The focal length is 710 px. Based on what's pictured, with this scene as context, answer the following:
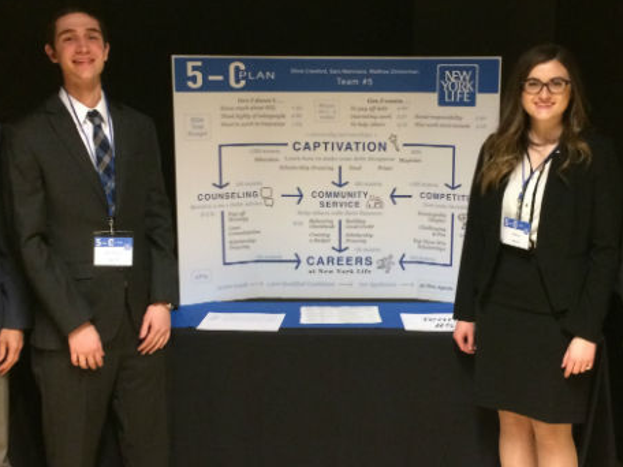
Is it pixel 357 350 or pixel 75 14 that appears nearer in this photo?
pixel 75 14

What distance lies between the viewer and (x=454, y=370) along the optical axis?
250cm

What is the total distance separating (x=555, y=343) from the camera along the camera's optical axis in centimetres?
208

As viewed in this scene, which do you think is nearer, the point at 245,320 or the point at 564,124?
the point at 564,124

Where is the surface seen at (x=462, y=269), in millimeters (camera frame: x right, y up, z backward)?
(476, -114, -2250)

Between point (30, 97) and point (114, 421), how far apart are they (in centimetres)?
156

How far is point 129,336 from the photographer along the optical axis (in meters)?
2.20

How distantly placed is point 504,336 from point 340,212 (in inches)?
36.3

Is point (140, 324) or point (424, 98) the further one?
point (424, 98)

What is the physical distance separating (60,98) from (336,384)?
1.33m

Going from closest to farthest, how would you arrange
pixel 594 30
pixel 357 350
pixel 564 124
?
pixel 564 124 → pixel 357 350 → pixel 594 30

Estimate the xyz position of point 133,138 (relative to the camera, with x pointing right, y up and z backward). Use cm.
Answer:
(-55, 29, -218)

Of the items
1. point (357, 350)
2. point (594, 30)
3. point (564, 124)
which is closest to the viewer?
point (564, 124)

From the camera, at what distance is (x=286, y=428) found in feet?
8.43

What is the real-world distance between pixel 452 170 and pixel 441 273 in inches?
16.3

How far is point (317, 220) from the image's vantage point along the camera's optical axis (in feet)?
9.34

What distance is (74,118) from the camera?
82.5 inches

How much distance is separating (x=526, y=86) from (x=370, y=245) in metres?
1.04

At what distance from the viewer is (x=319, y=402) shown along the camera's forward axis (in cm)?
255

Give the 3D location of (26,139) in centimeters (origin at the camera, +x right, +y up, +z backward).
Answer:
(-81, 27, -202)

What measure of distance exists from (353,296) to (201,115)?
0.94 m

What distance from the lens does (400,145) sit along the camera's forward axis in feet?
9.13

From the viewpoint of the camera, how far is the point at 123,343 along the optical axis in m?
2.19
